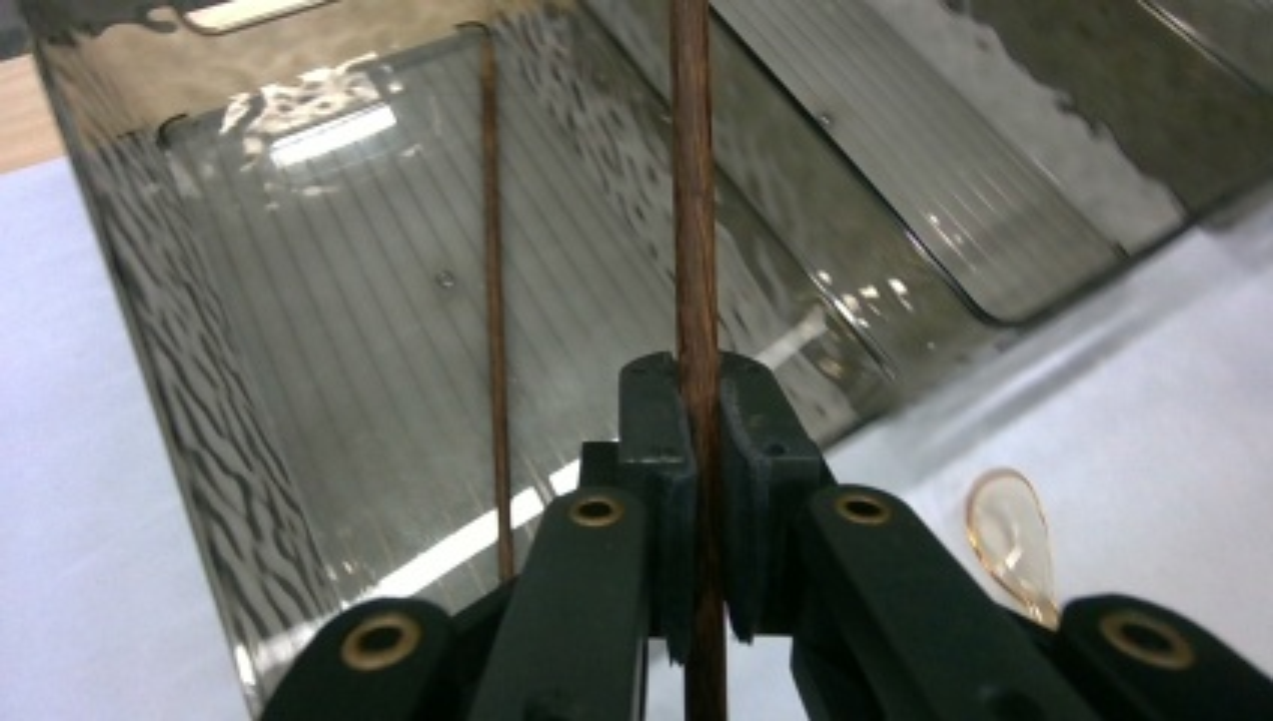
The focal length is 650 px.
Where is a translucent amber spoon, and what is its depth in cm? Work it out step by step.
Pixel: (1004, 518)
Opposite edges: (997, 469), (1018, 600)
Size in the image = sqrt((1018 - 997)**2 + (600 - 469)**2) = 133 px
Physical size ~ 4.4 cm
Distance = focal length * physical size / size in the image = 650 * 4.4 / 133 = 21.5 cm
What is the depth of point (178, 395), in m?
0.152
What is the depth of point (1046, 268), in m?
0.273
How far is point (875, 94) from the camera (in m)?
0.311
